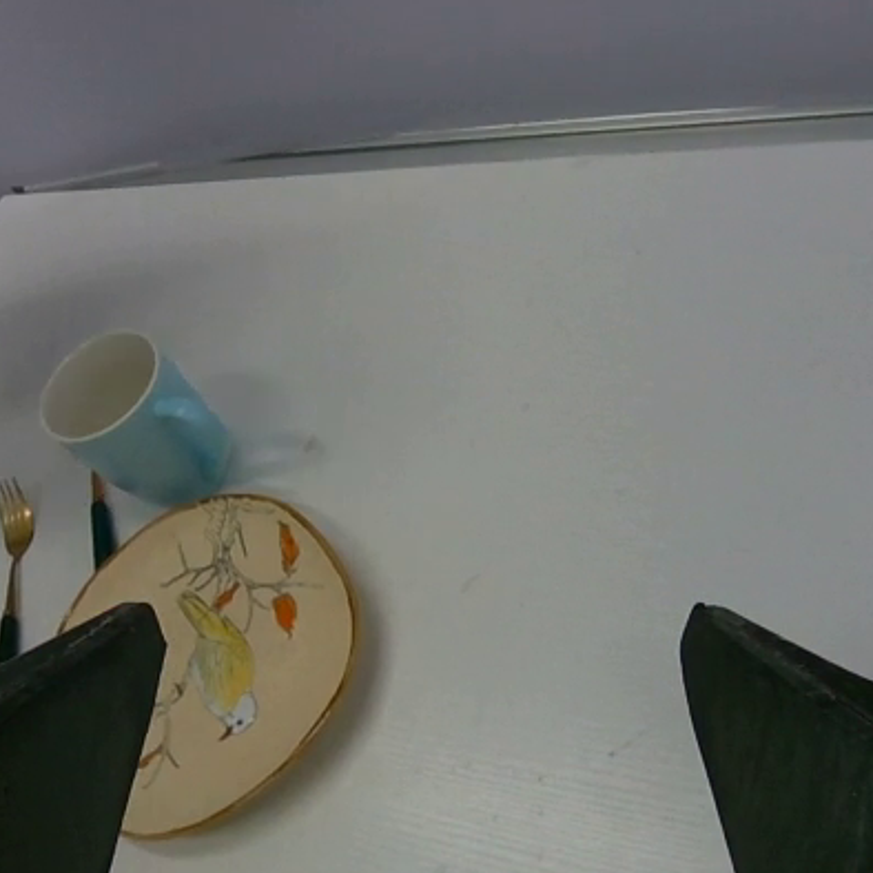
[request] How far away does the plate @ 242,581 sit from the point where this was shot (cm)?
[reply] about 52.0 centimeters
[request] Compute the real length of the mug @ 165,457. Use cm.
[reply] about 11.9 centimeters
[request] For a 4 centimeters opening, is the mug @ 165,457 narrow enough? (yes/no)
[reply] no
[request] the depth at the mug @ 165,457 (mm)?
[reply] about 522 millimeters
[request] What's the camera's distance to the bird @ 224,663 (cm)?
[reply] about 49.4 centimeters
